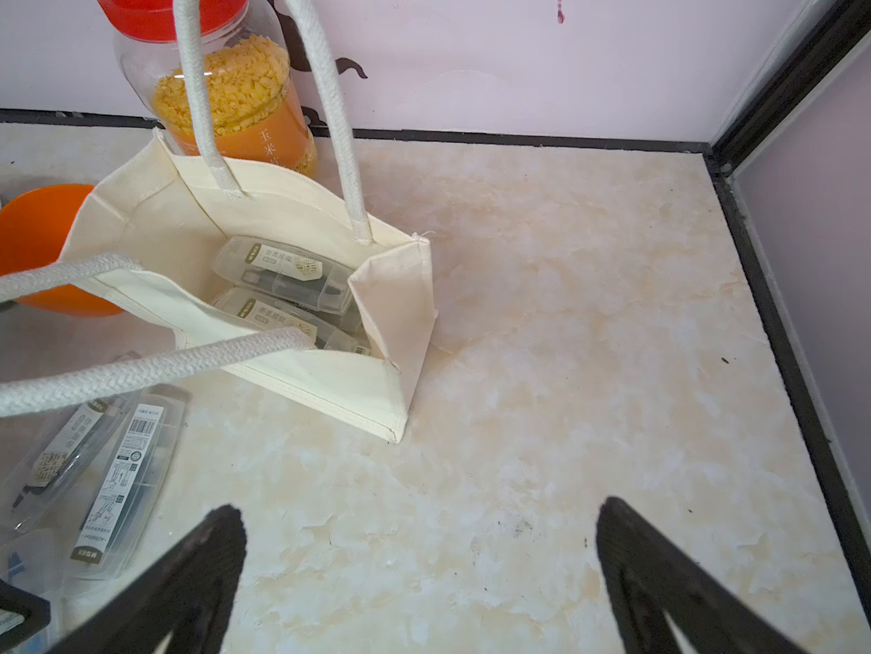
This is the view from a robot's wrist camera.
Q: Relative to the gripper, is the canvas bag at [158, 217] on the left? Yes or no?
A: Yes
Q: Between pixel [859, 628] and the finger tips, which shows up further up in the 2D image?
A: In the 2D image, the finger tips appear further up.
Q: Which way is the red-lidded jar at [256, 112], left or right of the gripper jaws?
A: That's left.
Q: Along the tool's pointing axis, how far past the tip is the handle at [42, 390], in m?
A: Looks like 0.047 m.
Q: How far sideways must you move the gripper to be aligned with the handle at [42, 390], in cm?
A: Best guess: 14.2 cm to the left.
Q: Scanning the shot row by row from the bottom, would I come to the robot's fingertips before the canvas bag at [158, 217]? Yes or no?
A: Yes.
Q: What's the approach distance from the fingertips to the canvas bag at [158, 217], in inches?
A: That'd be 9.0 in.
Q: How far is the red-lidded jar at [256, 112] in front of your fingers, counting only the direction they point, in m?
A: Around 0.310 m to go.
